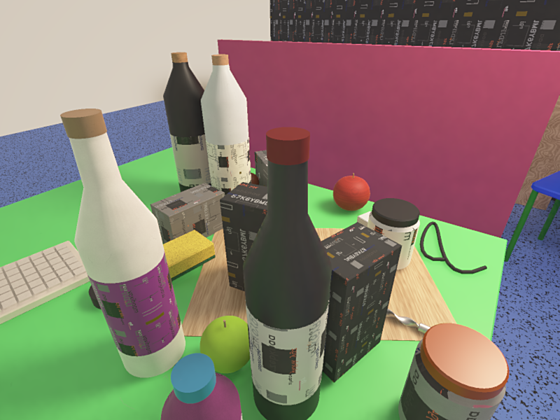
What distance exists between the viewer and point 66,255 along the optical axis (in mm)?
564

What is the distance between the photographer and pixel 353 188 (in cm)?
67.6

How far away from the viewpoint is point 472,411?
0.875 ft

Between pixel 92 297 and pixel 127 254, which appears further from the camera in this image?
pixel 92 297

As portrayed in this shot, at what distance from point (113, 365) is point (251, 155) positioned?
37.80 inches

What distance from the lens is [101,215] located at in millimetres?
288

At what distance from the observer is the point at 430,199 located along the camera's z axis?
937 millimetres

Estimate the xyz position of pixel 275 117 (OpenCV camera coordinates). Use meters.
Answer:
(-0.016, -0.321, 1.127)

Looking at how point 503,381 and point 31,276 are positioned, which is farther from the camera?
point 31,276

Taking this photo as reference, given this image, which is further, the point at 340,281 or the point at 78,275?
the point at 78,275

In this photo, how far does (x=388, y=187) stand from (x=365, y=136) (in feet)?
0.562

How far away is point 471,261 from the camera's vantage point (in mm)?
569

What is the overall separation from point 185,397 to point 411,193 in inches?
34.92

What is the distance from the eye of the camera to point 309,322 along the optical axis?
26.7 cm

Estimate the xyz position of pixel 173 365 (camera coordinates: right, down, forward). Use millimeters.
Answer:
(-131, 190, 399)

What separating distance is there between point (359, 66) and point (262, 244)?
0.804 metres

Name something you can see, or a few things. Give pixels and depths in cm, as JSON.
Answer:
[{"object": "jar", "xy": [396, 225], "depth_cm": 49.9}, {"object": "bottle", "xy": [225, 127], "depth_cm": 62.0}, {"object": "box", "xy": [357, 295], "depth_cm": 32.4}]

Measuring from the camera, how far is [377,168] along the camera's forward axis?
3.251 feet
